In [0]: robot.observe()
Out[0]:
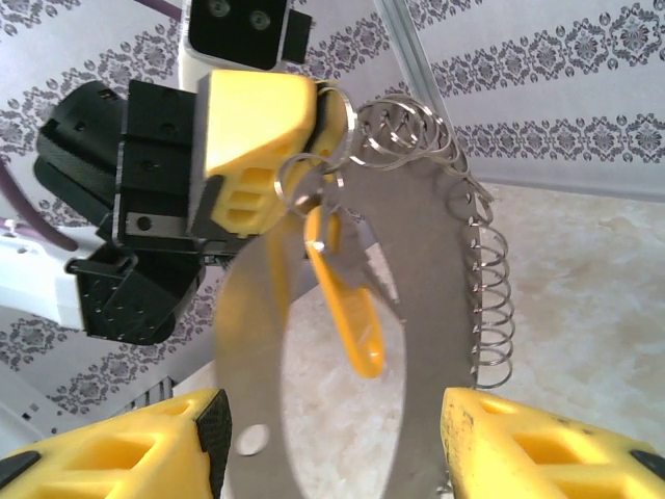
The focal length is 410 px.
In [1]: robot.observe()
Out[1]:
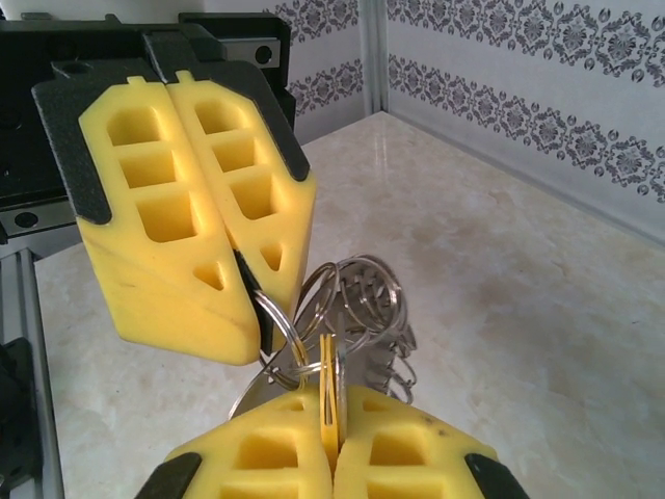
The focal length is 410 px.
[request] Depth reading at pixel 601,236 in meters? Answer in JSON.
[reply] {"value_m": 0.539}
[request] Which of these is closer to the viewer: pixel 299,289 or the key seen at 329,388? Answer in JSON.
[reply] {"value": "key seen at 329,388"}
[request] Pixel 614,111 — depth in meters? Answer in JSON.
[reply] {"value_m": 0.518}
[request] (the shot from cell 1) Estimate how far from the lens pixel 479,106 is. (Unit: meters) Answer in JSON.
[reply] {"value_m": 0.695}
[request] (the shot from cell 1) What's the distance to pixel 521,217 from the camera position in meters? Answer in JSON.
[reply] {"value_m": 0.585}
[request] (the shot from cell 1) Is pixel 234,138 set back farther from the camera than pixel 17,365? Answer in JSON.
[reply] {"value": false}
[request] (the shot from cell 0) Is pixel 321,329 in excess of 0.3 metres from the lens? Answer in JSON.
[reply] {"value": true}
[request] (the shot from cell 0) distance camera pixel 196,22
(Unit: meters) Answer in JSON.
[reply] {"value_m": 0.172}
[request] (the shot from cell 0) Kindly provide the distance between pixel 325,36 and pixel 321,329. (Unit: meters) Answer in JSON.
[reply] {"value_m": 0.521}
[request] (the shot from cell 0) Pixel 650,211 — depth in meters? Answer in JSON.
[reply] {"value_m": 0.519}
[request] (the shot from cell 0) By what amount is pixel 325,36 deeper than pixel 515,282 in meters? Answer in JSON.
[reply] {"value_m": 0.205}
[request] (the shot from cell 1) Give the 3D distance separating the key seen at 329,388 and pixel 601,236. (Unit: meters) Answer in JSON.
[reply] {"value_m": 0.591}
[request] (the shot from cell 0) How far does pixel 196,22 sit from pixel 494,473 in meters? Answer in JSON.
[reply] {"value_m": 0.190}
